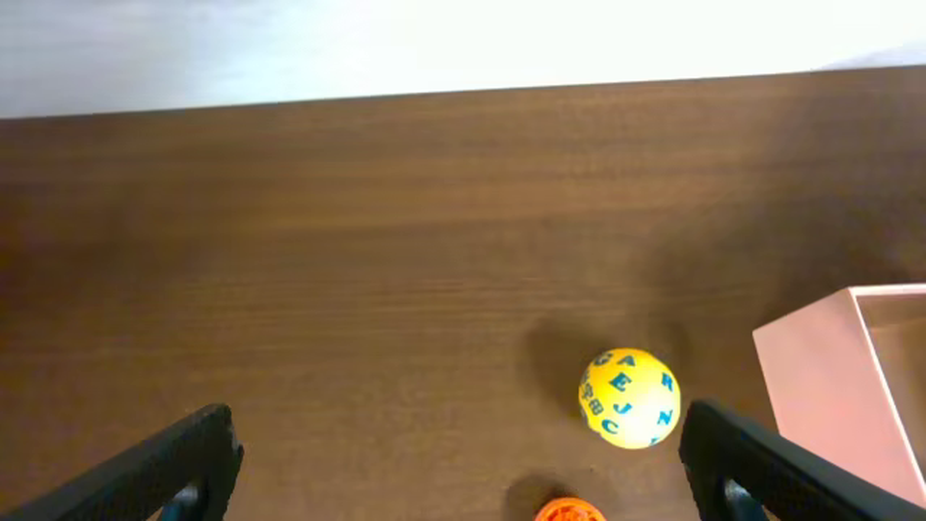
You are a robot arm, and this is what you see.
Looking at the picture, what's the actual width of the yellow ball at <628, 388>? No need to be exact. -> Approximately 63mm
